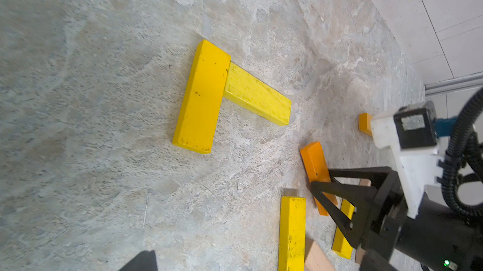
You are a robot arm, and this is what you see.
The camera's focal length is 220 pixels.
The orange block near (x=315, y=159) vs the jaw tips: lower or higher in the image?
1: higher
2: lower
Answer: 1
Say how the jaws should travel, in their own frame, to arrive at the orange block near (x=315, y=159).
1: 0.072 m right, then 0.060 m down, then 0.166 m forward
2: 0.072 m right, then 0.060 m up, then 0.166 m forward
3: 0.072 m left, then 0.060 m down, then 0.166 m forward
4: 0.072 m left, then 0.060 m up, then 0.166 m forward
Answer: 1
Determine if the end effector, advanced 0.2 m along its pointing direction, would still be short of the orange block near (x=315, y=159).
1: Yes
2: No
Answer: 2
